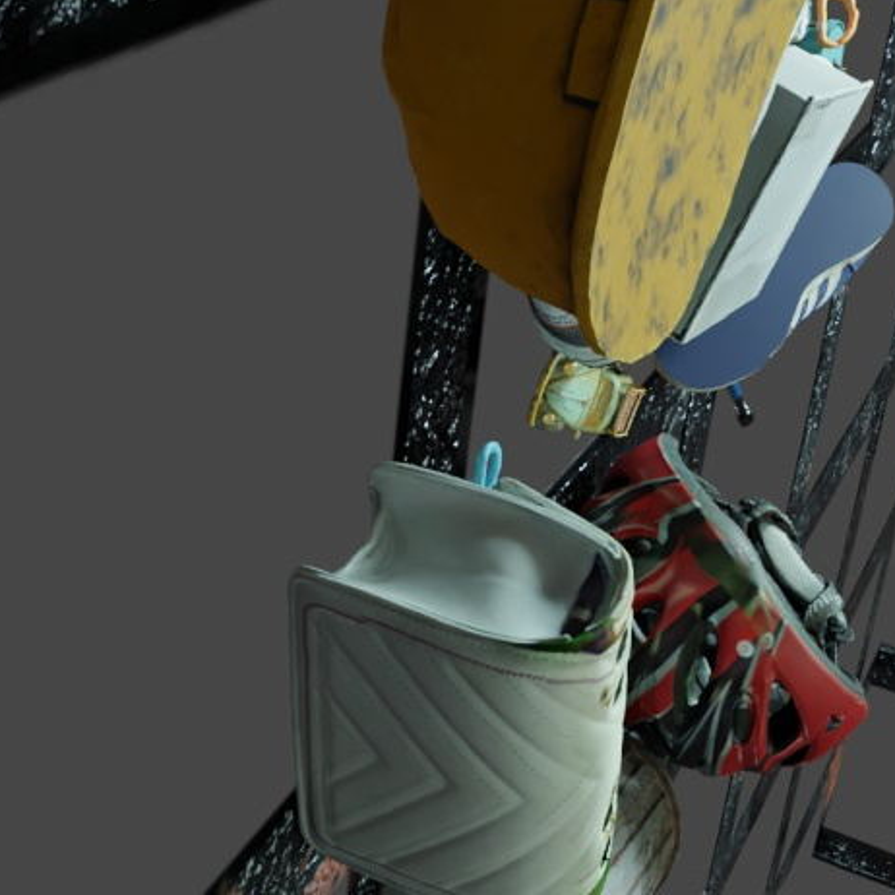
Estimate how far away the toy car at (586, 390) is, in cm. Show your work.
Edge pixels: (535, 388), (637, 412)
Actual span ≈ 5.9 cm
Apparent span = √((637 - 535)² + (412 - 388)²) = 105 px
Focal length ≈ 1780 px
Depth = focal length × actual span / apparent span = 1780 × 5.9 / 105 = 100.0 cm
